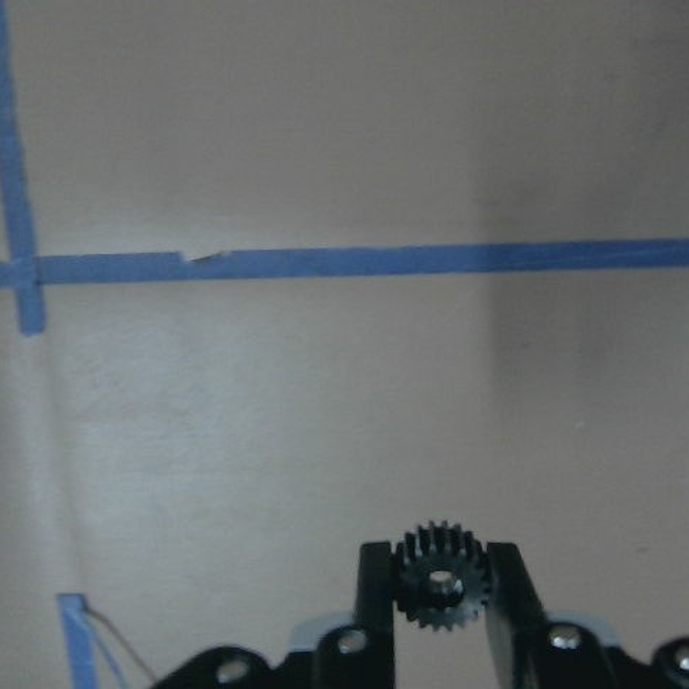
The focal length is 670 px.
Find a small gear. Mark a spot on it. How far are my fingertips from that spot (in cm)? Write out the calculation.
Where the fingertips would meet: at (438, 584), depth ≈ 16.0 cm
Small gear: at (441, 566), depth ≈ 14.2 cm
Forward = object depth − fingertip depth = 14.2 − 16.0 = -1.8 cm
Right of the fingertips ≈ -0.1 cm
Down from the fingertips ≈ -1.1 cm
Total distance = √(forward² + right² + down²) = √((-1.8)² + (-0.1)² + (-1.1)²) = 2.1 cm
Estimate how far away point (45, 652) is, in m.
0.263
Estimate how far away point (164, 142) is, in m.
0.224
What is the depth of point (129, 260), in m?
0.232
